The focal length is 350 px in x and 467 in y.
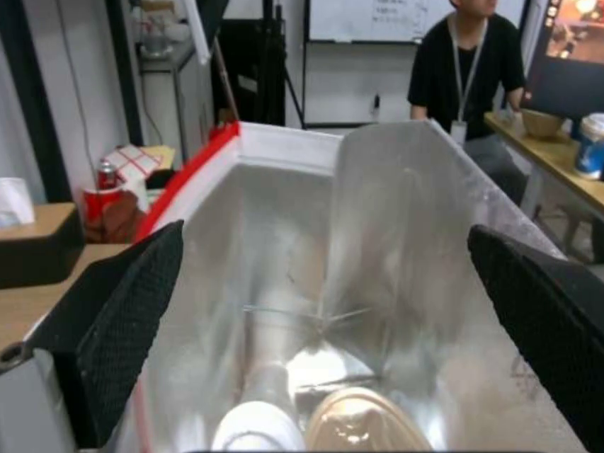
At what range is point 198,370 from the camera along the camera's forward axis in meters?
0.303

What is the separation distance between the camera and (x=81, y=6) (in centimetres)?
98.8

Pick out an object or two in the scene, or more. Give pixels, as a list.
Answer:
- clear cup [260,425]
- beige dish [365,420]

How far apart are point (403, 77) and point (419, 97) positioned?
1.012 metres

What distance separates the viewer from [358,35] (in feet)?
7.263

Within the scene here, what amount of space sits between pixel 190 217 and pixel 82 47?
1.010m

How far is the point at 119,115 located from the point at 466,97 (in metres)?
1.518

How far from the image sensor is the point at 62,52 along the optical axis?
0.906 meters

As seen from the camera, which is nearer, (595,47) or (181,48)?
(595,47)

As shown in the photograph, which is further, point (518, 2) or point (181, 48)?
point (518, 2)

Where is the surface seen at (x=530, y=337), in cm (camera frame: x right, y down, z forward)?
(6.1, 2.2, 9.3)

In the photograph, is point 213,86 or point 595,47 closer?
point 595,47

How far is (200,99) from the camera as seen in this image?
6.976 feet

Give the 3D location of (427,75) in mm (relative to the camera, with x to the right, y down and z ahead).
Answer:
(599, -543, 1639)

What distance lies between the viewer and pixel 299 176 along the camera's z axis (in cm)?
33.4

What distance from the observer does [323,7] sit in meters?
2.129

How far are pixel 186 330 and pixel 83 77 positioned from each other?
3.297 feet

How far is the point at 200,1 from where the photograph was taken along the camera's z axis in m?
1.013
